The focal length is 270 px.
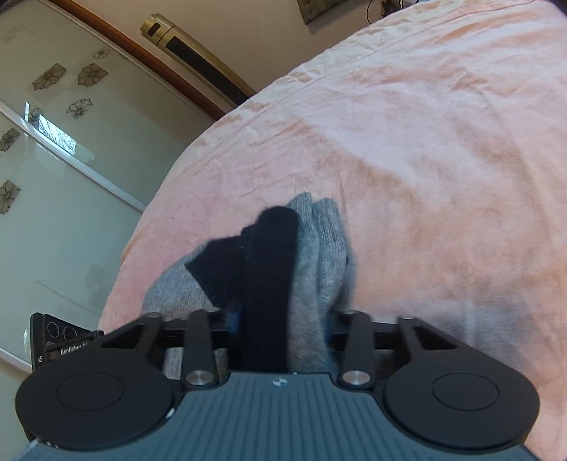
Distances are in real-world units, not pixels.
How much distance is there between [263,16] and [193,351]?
1323 millimetres

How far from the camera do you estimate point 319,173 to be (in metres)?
0.228

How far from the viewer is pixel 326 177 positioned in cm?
21.7

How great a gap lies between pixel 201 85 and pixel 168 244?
1.255 meters

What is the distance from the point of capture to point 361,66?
0.285m

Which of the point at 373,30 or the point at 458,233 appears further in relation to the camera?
the point at 373,30

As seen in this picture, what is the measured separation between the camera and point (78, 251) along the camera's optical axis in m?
0.734

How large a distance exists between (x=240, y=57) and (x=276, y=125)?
3.454 ft

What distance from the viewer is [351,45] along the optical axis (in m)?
0.355

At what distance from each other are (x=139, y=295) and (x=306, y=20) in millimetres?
1209

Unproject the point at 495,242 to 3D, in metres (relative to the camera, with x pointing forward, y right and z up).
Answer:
(0.095, 0.099, -0.005)

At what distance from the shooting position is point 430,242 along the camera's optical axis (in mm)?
123

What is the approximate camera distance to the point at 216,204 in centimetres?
35.7

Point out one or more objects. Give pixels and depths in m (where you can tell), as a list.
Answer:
- tall gold-coloured column appliance [196,55]: 0.939 m
- black strip [272,277]

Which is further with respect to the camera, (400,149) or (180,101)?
(180,101)

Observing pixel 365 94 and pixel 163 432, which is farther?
pixel 365 94

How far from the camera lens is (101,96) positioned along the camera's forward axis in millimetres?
933

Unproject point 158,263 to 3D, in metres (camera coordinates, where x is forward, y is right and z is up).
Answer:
(0.401, -0.204, -0.053)
